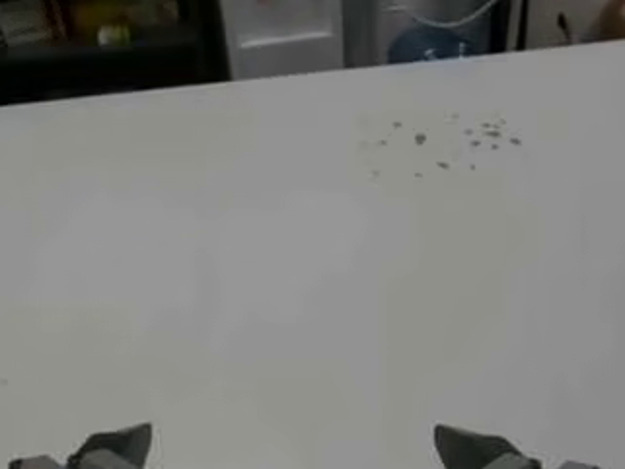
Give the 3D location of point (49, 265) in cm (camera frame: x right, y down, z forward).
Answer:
(-17.7, 2.1, 41.5)

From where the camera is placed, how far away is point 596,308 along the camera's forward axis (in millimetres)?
349

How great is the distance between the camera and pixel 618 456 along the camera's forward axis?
276mm

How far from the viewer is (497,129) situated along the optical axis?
1.676 feet

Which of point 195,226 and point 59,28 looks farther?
point 59,28

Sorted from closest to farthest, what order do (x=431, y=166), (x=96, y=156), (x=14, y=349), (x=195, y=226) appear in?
(x=14, y=349) → (x=195, y=226) → (x=431, y=166) → (x=96, y=156)

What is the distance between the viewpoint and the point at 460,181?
0.457 meters

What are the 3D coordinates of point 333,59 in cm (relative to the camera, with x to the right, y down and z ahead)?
(5.0, -45.0, 169.6)

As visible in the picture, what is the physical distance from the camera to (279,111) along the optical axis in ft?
1.869

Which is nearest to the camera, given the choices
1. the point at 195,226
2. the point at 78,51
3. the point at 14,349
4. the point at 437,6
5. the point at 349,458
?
the point at 349,458

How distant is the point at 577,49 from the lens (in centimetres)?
61.8

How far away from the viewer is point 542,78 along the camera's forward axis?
0.576 metres

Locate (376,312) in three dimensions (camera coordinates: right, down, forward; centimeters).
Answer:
(3.5, 4.4, 35.7)

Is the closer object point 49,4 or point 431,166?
point 431,166

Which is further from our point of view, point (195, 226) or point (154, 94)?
point (154, 94)

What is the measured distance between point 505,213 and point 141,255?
9.40 inches

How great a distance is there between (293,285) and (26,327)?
0.533ft

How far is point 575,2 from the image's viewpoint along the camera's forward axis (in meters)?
2.043

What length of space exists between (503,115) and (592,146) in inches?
3.04

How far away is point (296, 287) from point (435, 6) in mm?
1808

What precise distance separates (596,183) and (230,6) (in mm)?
1336

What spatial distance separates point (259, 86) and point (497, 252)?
31.4 centimetres

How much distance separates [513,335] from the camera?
0.337m
